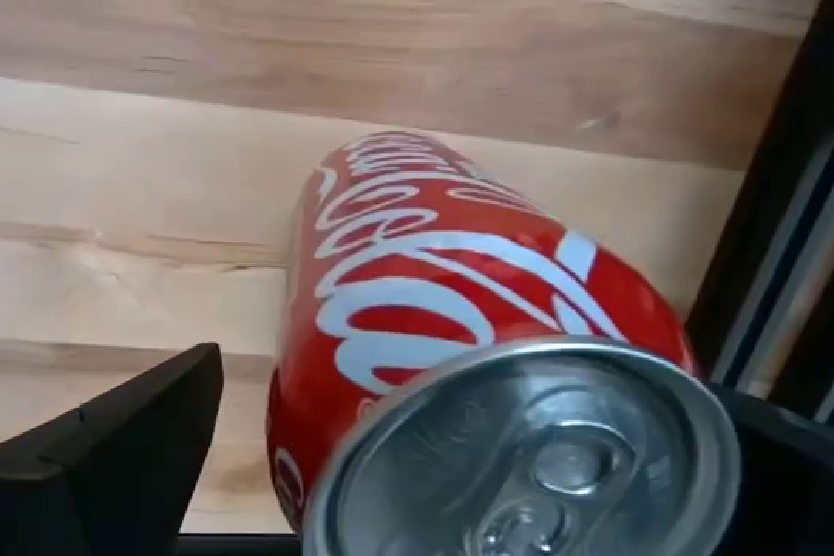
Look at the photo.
**Which way should the gripper drift, right or left, to steer clear of the silver lid?**
left

**If the camera turned toward the silver lid and badly overshot, from which edge of the view would the silver lid leave, left or right?**
left

